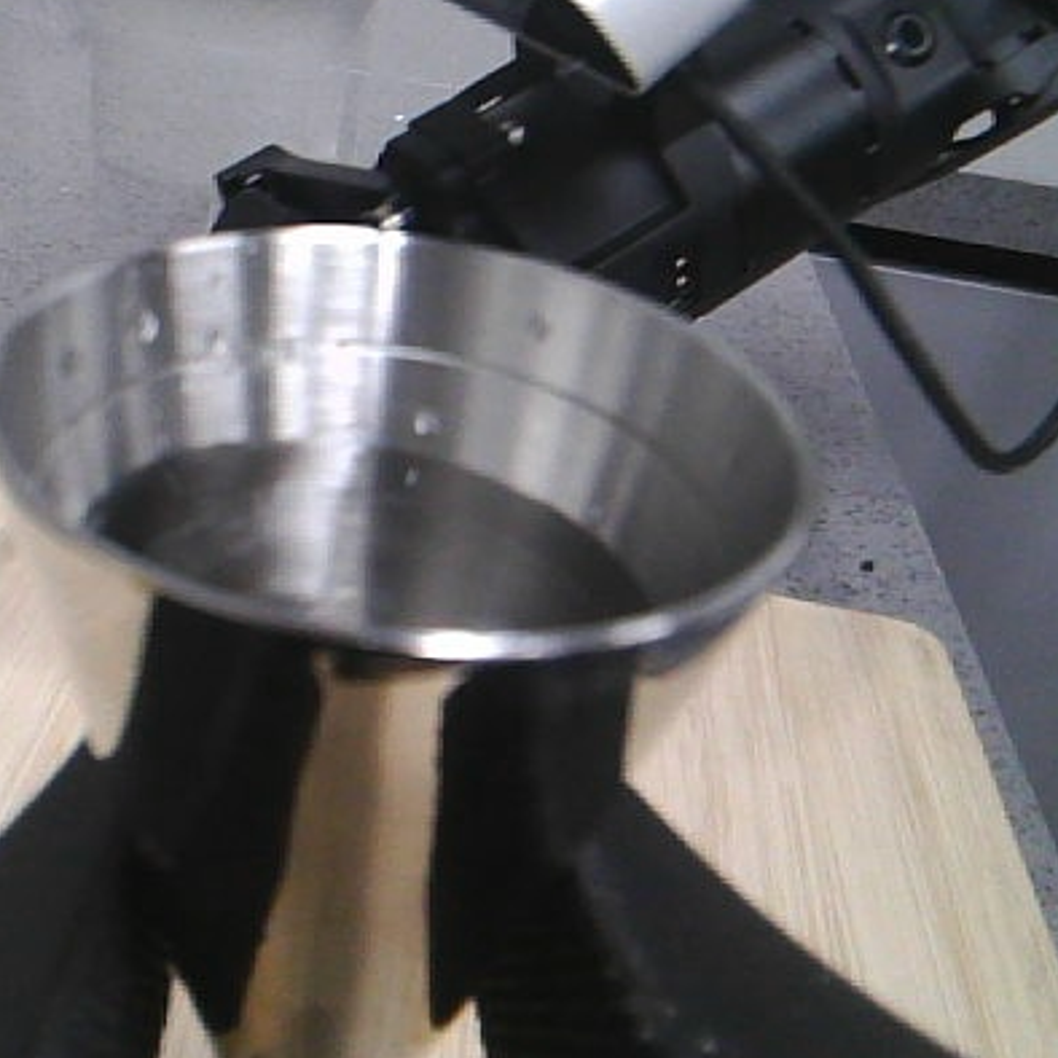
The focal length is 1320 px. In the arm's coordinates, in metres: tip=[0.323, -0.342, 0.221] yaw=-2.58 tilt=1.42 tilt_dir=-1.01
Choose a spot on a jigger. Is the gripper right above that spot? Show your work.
Jigger: pixel (390, 468)
Where the gripper would land: (332, 760)
Error right in the picture ≈ 0.002 m
Error up in the picture ≈ 0.002 m
Picture right, in the arm's axes = (cos(yaw), sin(yaw)) = (cos(-2.58), sin(-2.58)) = (-0.846, -0.533)
Picture up, in the arm's axes = (-sin(yaw), cos(yaw)) = (0.533, -0.846)
Move = error right × picture right + error up × picture up = 0.002 × (-0.846, -0.533) + 0.002 × (0.533, -0.846) = (-0.001, -0.003) m
Target = tip + move = (0.323, -0.342) + (-0.001, -0.003) = (0.322, -0.345) m
Length of the move = √((-0.001)² + (-0.003)²) = 0.003 m
Lined up (within 0.02 m)? 0.003 < 0.02, so yes
